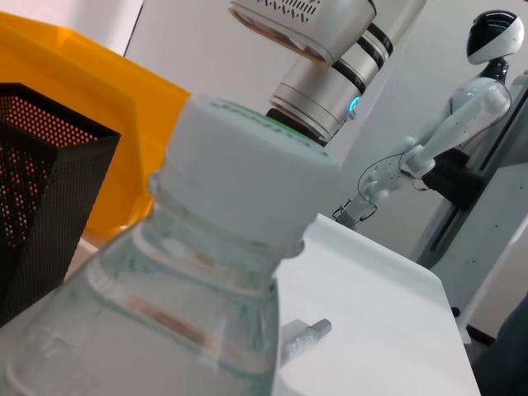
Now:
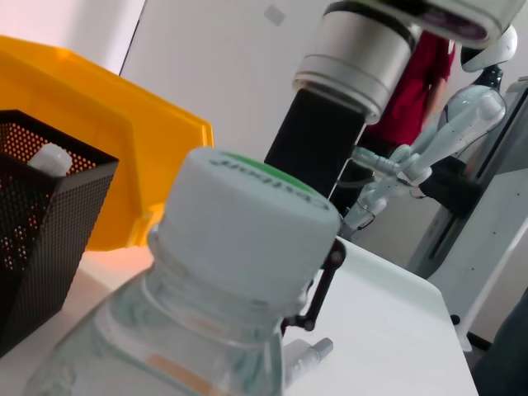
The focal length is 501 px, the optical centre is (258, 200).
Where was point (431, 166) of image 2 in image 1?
[435, 158]
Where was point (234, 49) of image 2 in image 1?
[238, 33]
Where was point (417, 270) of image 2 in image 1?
[418, 260]
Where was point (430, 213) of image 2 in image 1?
[431, 207]
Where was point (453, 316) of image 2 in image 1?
[453, 308]
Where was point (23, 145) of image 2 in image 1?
[25, 118]
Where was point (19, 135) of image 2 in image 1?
[21, 109]
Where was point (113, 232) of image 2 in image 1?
[114, 209]
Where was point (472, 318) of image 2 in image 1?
[471, 311]
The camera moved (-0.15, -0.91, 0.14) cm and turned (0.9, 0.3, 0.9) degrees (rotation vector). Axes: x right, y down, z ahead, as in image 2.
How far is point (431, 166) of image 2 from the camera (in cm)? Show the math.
Match in image 1: (435, 158)
Lens distortion: small
With the camera's turn undone = (435, 158) rotated by (-0.9, -0.3, -0.9) degrees = (431, 163)
Shift in y = 163 - 166 = -3 px, too small to triangulate
Depth by eye ~ 187.6 cm
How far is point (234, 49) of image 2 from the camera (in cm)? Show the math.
Match in image 1: (238, 33)
Lens distortion: small
With the camera's turn undone = (238, 33) rotated by (-0.9, -0.3, -0.9) degrees = (233, 42)
Shift in y = 42 - 49 = -7 px, too small to triangulate
Depth by eye ~ 79.2 cm
